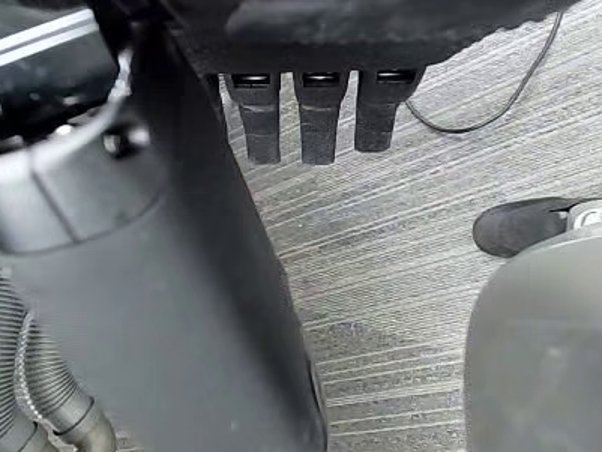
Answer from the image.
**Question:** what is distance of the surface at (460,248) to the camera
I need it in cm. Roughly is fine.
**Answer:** 59 cm

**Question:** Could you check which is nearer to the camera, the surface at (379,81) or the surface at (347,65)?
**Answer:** The surface at (347,65)

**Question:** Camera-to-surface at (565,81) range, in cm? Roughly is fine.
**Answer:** 53 cm

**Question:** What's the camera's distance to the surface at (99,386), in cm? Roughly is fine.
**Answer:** 6 cm

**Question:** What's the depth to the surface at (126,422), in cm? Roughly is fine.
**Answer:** 7 cm

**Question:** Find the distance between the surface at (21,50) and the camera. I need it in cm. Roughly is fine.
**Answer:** 5 cm

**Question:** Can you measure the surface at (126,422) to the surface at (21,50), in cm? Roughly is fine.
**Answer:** 5 cm

